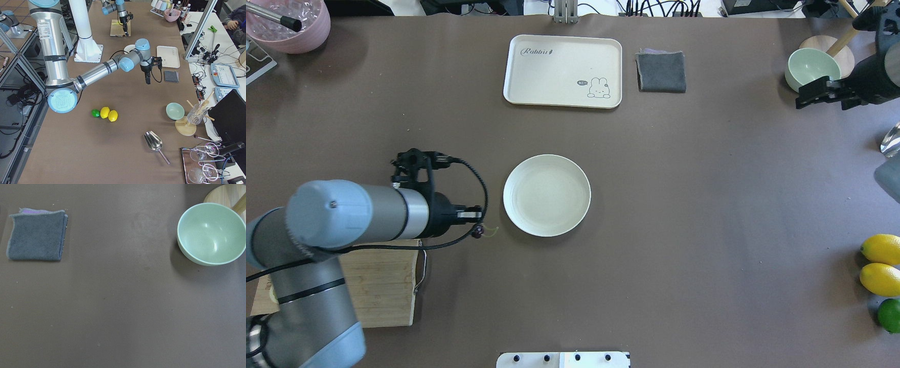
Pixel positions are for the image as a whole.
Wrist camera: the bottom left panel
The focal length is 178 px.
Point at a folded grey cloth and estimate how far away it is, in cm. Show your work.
Location: (36, 235)
Opposite edges: (11, 233), (64, 235)
Apparent span = √((64 - 11)² + (235 - 233)²) = 53 px
Real span ≈ 12.7 cm
Distance from the camera = focal length × real span / apparent span = 178 × 12.7 / 53 = 42.7 cm
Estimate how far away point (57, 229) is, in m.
0.411
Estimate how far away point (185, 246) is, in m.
0.385
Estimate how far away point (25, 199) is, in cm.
45.0
